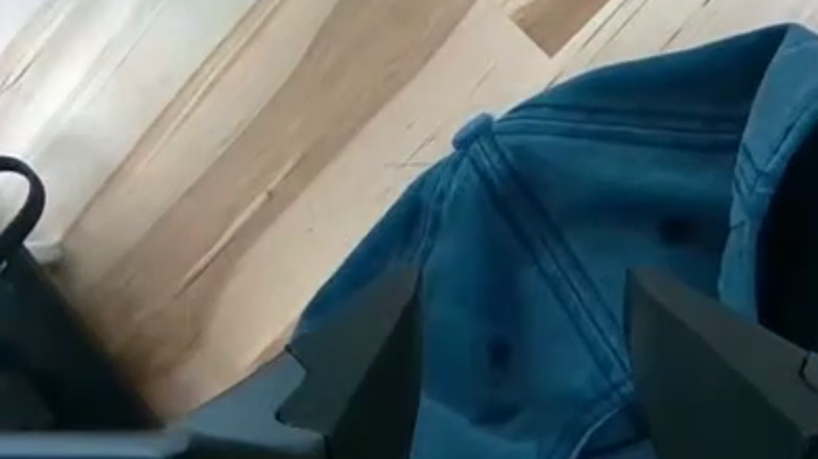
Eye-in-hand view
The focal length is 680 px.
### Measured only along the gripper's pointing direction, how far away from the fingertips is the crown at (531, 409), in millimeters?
87

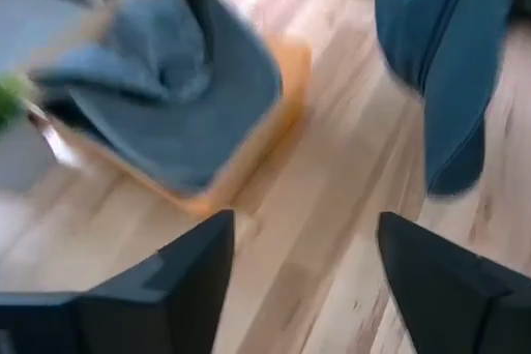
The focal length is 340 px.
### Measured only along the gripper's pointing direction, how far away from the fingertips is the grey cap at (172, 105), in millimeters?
227

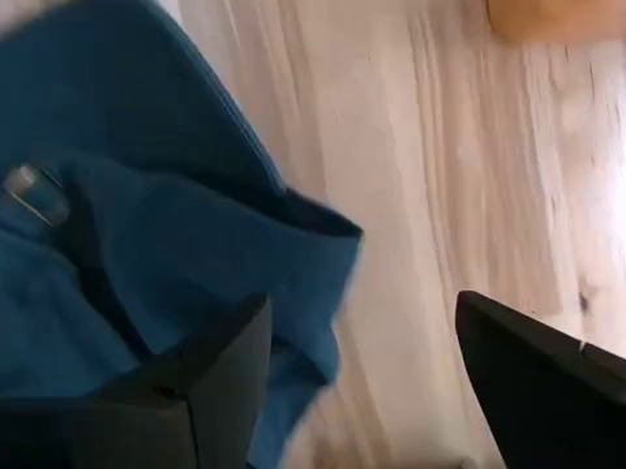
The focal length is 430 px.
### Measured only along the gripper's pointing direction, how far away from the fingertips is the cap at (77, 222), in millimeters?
71

